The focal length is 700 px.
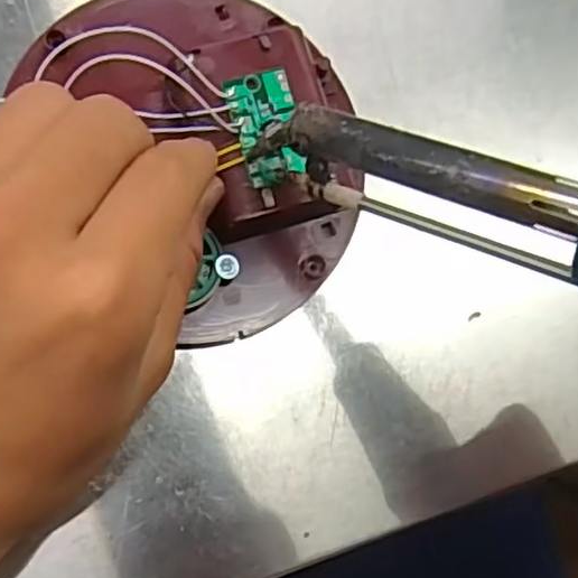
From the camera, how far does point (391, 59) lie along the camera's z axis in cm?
27.4

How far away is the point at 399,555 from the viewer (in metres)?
0.333

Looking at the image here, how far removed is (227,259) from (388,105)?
0.285 feet

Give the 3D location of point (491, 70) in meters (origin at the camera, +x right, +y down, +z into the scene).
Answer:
(0.072, -0.077, 0.281)

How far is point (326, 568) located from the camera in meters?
0.339

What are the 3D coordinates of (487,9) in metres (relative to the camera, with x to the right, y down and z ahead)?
(0.072, -0.101, 0.288)

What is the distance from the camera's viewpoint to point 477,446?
29.4cm

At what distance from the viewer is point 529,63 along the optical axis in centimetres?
28.4

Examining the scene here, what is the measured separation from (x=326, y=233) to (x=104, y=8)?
0.105m

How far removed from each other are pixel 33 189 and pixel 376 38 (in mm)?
165

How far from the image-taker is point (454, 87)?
275mm

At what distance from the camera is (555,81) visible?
0.938 ft

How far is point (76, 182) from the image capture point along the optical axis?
159 mm

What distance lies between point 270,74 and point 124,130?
0.072 meters

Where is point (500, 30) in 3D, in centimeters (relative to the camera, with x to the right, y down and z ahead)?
(7.6, -9.3, 28.7)

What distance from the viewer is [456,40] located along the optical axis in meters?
0.281
